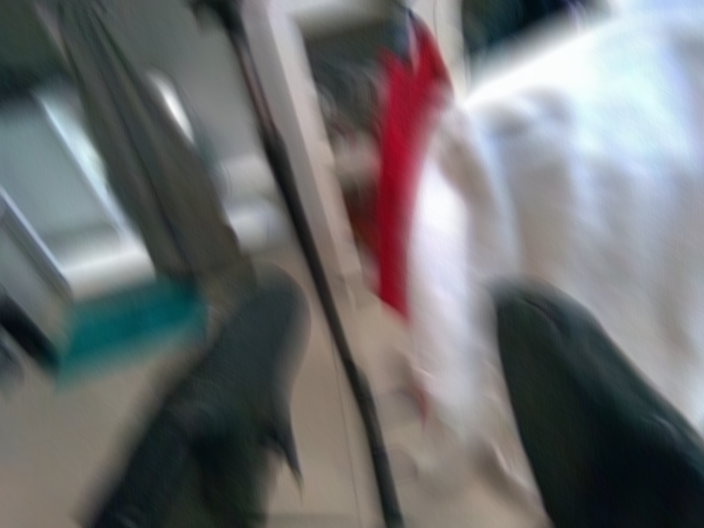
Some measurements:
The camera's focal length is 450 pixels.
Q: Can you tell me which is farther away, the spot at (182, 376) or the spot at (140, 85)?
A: the spot at (140, 85)
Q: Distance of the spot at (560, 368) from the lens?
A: 72 mm
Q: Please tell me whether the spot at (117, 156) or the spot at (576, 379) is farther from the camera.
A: the spot at (117, 156)
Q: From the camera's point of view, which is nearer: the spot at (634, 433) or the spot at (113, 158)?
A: the spot at (634, 433)
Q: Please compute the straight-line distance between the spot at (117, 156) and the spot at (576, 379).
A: 1389 mm
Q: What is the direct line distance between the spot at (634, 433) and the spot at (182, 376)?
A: 63 mm
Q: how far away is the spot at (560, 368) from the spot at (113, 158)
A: 1396 mm
